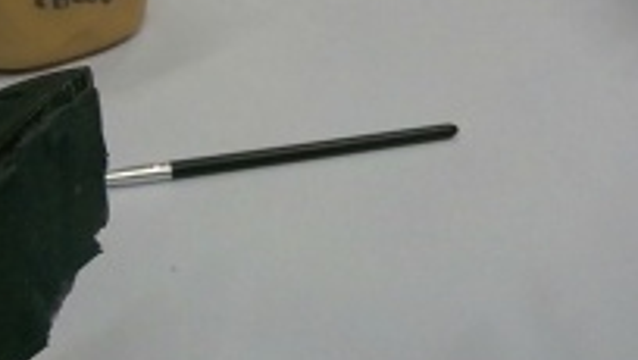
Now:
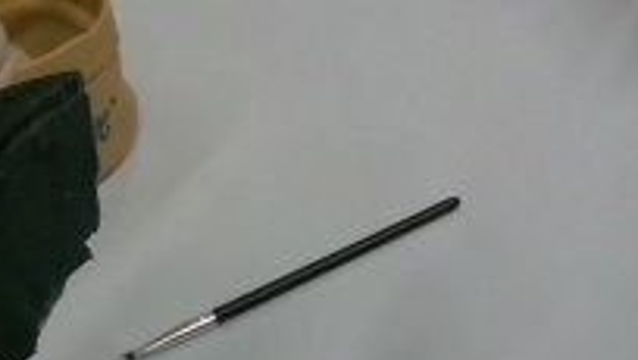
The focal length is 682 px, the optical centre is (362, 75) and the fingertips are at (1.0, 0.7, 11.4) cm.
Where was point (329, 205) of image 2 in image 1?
[318, 109]
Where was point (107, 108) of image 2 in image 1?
out of view
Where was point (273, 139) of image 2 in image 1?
[276, 53]
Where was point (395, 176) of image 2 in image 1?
[393, 100]
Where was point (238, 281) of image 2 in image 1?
[205, 149]
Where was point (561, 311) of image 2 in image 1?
[550, 242]
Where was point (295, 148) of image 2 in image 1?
[295, 63]
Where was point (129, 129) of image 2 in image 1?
[134, 9]
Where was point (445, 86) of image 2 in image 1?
[461, 44]
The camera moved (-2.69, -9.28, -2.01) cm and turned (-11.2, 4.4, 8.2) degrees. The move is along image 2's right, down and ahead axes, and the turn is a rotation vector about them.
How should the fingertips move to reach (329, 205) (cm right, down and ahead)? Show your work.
Match in image 1: (318, 109)
Lens distortion: small
Corrected for the turn = (318, 109) rotated by (11.2, -4.4, -8.2) degrees = (260, -15)
Disparity in y = -15 - 205 = -220 px
Pixels from centre = -15 - 75 = -90 px
Depth = (focal length * move down - pixels from centre * move ahead) / disparity = (682 * (-9.28) - (-90) * (-2.01)) / (-220) = (-6328.96 - 180.9) / (-220) = -6509.86 / (-220) = 29.6 cm
Right of the camera = (x - centre x) * depth / focal length = (329 - 362) * 29.6 / 682 = -1.4 cm
Down from the camera = (y - centre y) * depth / focal length = (205 - 75) * 29.6 / 682 = 5.6 cm
Offset = (right, down, depth) - fingertips = (-1.4, 5.6, 29.6) - (1.0, 0.7, 11.4) = (-2.4, 4.9, 18.2) cm
Between the fingers? no
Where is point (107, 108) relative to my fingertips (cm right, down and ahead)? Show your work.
Match in image 1: out of view, so can't triangulate
Estimated depth ≈ 27.7 cm
Right of the camera = (x - centre x) * depth / focal length = (107 - 362) * 27.7 / 682 = -10.4 cm
Down from the camera = (y - centre y) * depth / focal length = (108 - 75) * 27.7 / 682 = 1.3 cm
Offset = (right, down, depth) - fingertips = (-10.4, 1.3, 27.7) - (1.0, 0.7, 11.4) = (-11.4, 0.6, 16.3) cm
Between the fingers? no
